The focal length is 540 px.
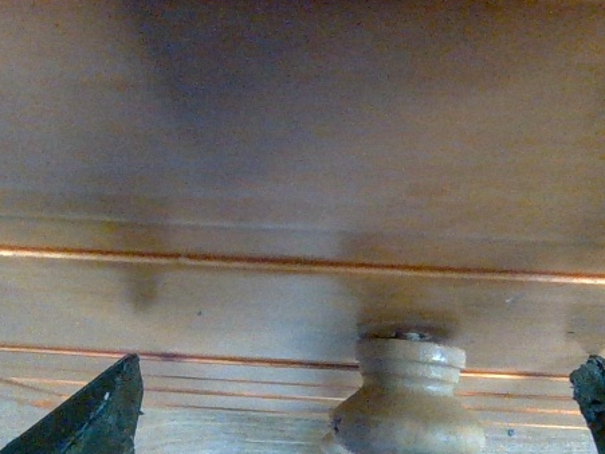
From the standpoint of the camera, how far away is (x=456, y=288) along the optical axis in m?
0.070

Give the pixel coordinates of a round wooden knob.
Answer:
(408, 404)

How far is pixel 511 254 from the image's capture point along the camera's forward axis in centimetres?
6.0

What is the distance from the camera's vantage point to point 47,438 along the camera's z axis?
2.89 inches

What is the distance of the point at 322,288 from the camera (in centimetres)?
7.2

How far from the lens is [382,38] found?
0.112 feet

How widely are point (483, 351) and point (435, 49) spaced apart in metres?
0.080

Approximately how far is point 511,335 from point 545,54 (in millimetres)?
66

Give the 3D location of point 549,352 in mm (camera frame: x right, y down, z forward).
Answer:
(47, 24, 99)

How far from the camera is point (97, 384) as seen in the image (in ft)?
0.284

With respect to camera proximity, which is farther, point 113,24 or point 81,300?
point 81,300

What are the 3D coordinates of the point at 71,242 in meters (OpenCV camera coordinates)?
(-0.028, 0.002, 0.065)

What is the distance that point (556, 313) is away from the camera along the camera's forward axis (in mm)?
77

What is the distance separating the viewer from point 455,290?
2.79 inches

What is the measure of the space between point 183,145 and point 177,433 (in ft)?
1.248

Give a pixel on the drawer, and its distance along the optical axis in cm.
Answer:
[281, 120], 4.2 cm

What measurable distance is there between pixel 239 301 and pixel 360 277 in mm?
22

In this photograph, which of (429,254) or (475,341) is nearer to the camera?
(429,254)

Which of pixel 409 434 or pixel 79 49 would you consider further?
pixel 409 434
